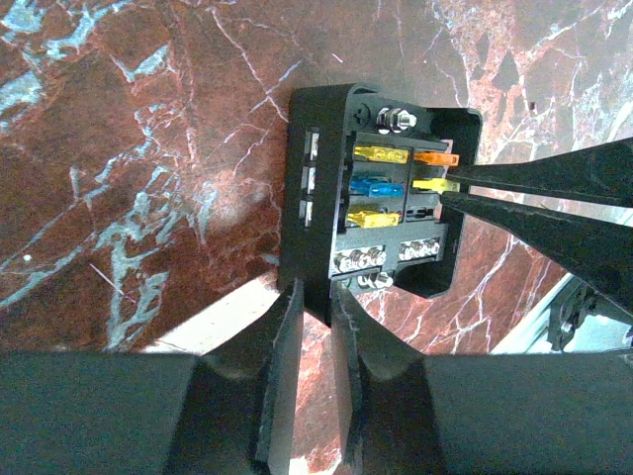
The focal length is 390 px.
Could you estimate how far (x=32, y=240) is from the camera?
0.351 feet

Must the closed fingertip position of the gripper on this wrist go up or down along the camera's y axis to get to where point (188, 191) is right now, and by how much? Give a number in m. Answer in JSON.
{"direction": "up", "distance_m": 0.034}

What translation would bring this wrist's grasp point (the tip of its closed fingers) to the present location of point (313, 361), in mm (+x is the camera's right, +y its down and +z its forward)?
(4, 43, 42)

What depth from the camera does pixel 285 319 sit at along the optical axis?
4.04 inches

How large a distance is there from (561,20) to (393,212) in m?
0.217

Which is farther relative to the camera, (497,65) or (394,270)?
(497,65)

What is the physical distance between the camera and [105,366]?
34 mm

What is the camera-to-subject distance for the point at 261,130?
14.3 centimetres

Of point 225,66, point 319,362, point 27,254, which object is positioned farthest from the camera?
point 319,362

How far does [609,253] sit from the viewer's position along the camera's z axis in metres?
0.101

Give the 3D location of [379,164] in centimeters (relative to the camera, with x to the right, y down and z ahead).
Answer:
(2.4, -2.9, 15.2)

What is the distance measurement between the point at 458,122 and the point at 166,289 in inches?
5.68

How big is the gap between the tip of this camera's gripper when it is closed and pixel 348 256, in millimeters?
22

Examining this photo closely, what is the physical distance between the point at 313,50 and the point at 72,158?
92mm

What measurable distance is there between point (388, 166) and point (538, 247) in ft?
0.206

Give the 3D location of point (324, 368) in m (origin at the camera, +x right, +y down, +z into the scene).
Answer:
(0.004, 0.067, 0.199)

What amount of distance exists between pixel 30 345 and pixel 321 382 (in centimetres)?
13.0

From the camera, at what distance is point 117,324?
12.8cm

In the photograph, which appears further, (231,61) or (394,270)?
(394,270)

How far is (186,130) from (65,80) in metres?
0.035

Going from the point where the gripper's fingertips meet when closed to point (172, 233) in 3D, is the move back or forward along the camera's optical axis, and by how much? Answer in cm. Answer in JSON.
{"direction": "back", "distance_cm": 1.8}

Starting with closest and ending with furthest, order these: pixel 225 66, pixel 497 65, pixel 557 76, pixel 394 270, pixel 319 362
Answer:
1. pixel 225 66
2. pixel 394 270
3. pixel 319 362
4. pixel 497 65
5. pixel 557 76

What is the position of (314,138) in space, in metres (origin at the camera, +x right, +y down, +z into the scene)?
(-0.001, -0.036, 0.140)

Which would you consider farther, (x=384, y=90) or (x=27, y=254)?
(x=384, y=90)

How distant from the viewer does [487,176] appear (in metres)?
0.141

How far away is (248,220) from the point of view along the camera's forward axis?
149 mm

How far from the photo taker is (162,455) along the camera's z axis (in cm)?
2.9
